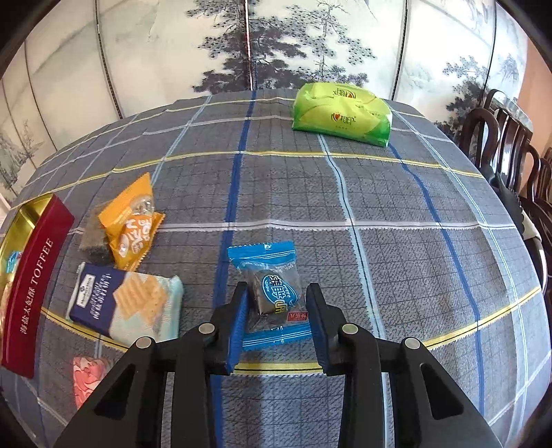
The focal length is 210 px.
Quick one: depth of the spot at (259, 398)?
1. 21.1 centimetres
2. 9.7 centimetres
2
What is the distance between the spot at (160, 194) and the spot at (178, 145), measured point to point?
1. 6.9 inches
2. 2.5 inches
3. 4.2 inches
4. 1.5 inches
3
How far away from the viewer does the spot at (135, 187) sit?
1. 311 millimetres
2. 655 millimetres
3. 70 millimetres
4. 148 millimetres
4
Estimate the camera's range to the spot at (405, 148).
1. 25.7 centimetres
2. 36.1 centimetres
1
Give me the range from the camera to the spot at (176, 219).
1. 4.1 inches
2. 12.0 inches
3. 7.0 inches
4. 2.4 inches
3
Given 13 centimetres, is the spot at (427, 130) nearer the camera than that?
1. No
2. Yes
1
